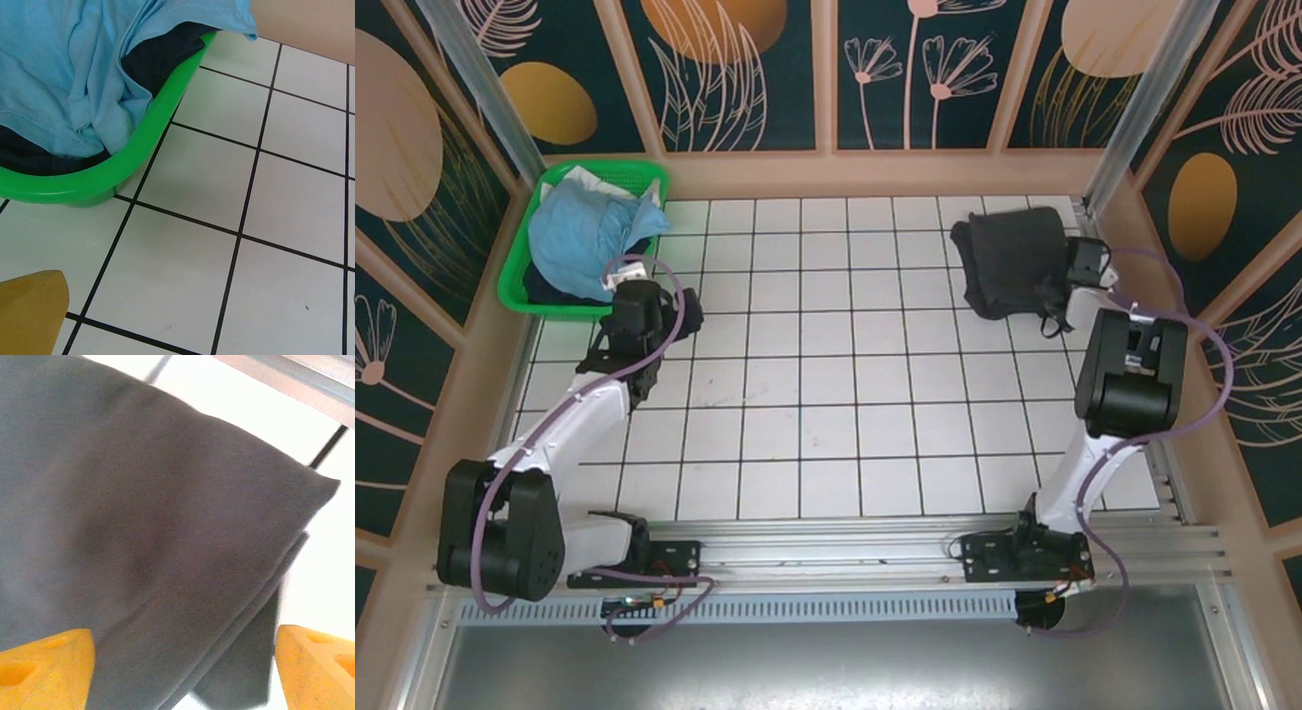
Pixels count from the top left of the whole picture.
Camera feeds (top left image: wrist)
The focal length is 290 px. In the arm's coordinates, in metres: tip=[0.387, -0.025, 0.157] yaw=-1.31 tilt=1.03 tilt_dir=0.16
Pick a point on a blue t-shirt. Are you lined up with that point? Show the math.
Blue t-shirt: pixel (53, 67)
Spot straight below the gripper: (176, 329)
Error right in the picture ≈ -0.122 m
Error up in the picture ≈ 0.192 m
Picture right, in the arm's axes = (cos(yaw), sin(yaw)) = (cos(-1.31), sin(-1.31)) = (0.258, -0.966)
Picture up, in the arm's axes = (-sin(yaw), cos(yaw)) = (0.966, 0.258)
Move = error right × picture right + error up × picture up = -0.122 × (0.258, -0.966) + 0.192 × (0.966, 0.258) = (0.154, 0.167) m
Target = tip + move = (0.387, -0.025) + (0.154, 0.167) = (0.541, 0.142) m
Distance to move = √(0.154² + 0.167²) = 0.227 m
Lined up (within 0.02 m)? 0.227 ≥ 0.02, so no
